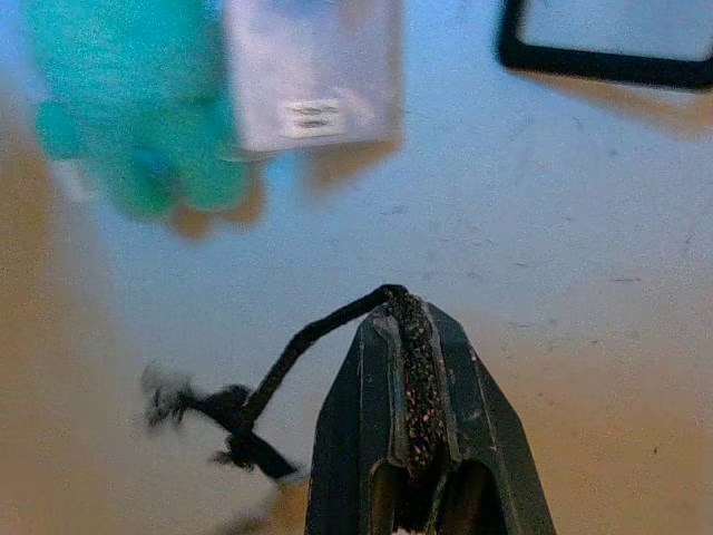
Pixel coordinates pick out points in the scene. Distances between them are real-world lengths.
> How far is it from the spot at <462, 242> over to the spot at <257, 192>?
about 9cm
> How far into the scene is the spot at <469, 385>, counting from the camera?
about 8cm
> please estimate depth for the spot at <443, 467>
about 7cm
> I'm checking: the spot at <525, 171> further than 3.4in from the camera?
yes
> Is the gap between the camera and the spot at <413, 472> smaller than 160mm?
yes
